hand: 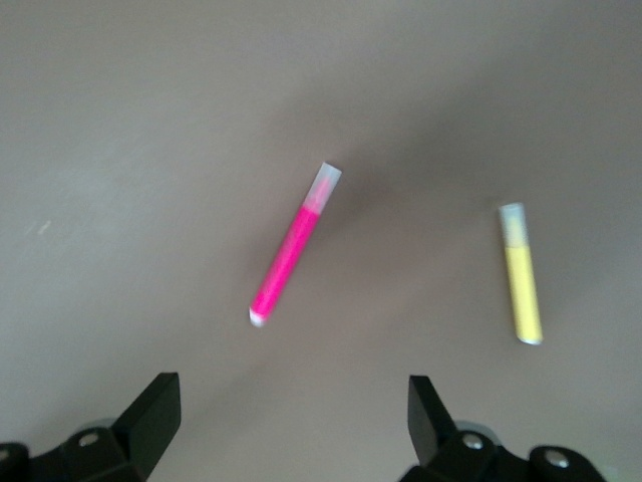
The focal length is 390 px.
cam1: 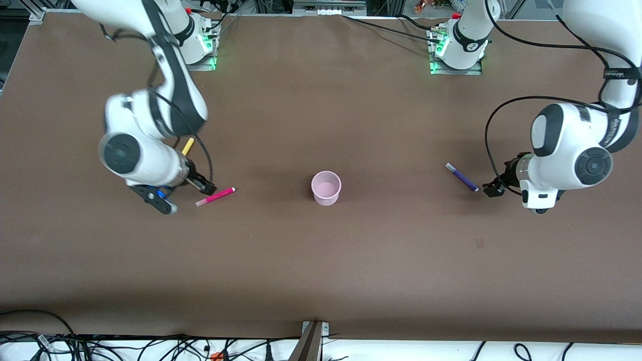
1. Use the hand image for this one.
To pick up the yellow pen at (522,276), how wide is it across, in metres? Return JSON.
{"estimate_m": 0.022}
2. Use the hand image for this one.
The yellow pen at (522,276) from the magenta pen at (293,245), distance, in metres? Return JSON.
{"estimate_m": 0.202}
